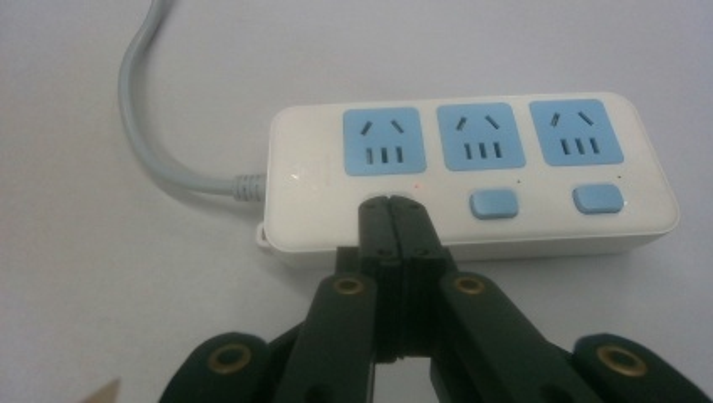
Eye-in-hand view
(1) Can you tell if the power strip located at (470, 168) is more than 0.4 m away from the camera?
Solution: No.
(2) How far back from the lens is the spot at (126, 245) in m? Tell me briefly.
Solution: 0.173 m or so.
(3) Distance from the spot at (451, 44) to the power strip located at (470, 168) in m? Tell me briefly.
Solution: Roughly 0.106 m in a straight line.
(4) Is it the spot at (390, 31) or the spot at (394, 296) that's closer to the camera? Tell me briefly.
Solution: The spot at (394, 296), it seems.
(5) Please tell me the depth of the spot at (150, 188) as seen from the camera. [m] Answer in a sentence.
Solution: The camera is 0.185 m from the spot at (150, 188).
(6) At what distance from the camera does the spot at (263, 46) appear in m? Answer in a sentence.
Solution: The depth is 0.221 m.
